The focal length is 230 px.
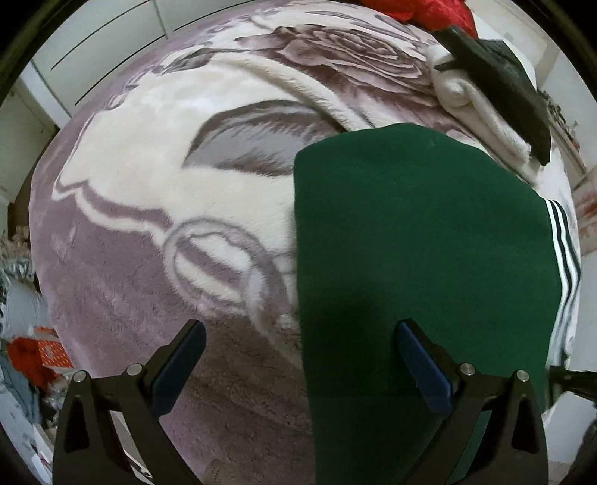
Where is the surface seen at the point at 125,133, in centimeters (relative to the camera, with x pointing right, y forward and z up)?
(-25.8, 23.5, 17.9)

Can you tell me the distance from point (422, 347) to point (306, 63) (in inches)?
15.29

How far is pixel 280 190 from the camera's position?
21.0 cm

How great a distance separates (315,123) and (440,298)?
0.224m

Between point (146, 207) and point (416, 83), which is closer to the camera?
point (146, 207)

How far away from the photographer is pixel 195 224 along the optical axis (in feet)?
0.645

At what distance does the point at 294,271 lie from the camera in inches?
7.56

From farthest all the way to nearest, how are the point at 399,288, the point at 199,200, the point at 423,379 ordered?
the point at 199,200
the point at 399,288
the point at 423,379

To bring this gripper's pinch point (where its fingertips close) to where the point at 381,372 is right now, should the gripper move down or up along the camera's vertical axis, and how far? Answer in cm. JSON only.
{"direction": "down", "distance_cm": 2.7}

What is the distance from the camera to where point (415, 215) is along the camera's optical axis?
0.127 m

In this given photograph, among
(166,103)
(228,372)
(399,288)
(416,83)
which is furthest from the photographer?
(416,83)

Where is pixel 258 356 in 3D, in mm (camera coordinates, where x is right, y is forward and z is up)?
(-33, 173, -83)

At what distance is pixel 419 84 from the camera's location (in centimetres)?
30.1

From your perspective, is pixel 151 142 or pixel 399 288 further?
pixel 151 142

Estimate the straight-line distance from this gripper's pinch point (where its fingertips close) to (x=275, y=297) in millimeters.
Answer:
59

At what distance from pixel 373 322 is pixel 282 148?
191 millimetres

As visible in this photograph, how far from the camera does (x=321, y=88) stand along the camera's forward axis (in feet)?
0.733

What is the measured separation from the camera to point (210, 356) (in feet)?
0.559

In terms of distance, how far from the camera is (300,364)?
174mm

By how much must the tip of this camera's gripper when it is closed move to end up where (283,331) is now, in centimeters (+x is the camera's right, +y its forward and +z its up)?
(-1.2, 4.9, -2.7)

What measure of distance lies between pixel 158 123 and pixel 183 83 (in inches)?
4.20

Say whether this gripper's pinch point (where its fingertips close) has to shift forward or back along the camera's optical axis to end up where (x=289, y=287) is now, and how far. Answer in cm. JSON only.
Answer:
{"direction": "forward", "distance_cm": 5.8}

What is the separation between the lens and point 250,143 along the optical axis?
222mm

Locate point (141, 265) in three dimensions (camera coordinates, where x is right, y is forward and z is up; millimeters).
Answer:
(-150, 184, -11)

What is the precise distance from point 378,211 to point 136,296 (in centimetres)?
21.6

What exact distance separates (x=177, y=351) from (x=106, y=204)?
23.5 cm

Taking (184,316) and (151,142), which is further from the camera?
(151,142)
